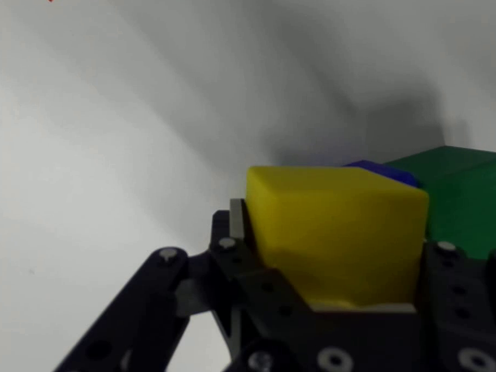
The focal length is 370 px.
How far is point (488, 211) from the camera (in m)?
0.180
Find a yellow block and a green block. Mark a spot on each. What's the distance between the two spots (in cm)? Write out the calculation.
Yellow block: pixel (337, 217), depth ≈ 11.6 cm
Green block: pixel (466, 176), depth ≈ 17.6 cm
Difference across the image ≈ 7.9 cm
Depth difference = 17.6 − 11.6 = 6.0 cm
Straight-line distance = √(difference across the image² + depth difference²) = √(7.9² + 6.0²) = 9.9 cm
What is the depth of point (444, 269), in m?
0.110
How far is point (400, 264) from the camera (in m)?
0.119
